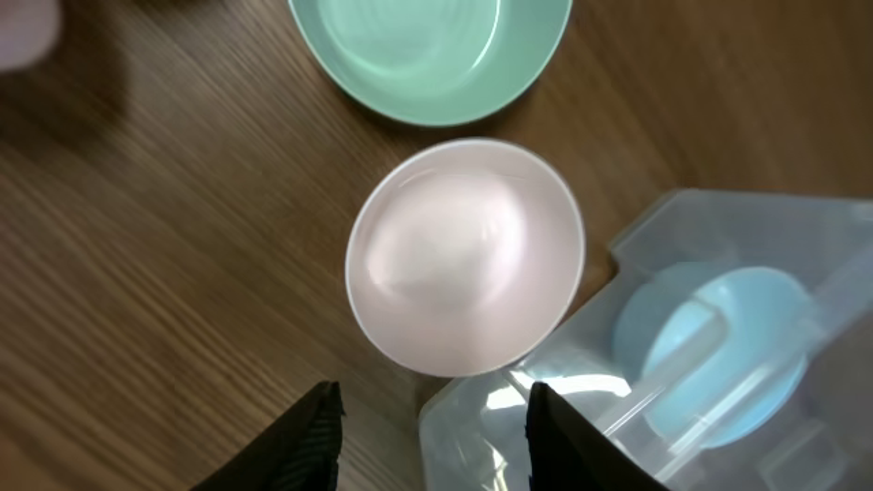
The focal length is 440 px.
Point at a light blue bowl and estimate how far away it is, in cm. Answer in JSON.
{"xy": [759, 298], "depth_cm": 23.5}
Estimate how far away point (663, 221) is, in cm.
28.3
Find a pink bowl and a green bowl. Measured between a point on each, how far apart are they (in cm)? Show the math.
Pink bowl: pixel (465, 258), depth: about 25.9 cm
Green bowl: pixel (434, 60), depth: about 22.5 cm
Offset in the image plane: about 10.3 cm
Depth offset = 25.9 - 22.5 = 3.4 cm
Distance = sqrt(offset in the image plane^2 + depth offset^2) = sqrt(10.3^2 + 3.4^2) = 10.8 cm
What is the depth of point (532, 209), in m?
0.231
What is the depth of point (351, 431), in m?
0.275
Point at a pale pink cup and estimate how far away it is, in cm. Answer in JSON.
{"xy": [29, 42], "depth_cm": 18.6}
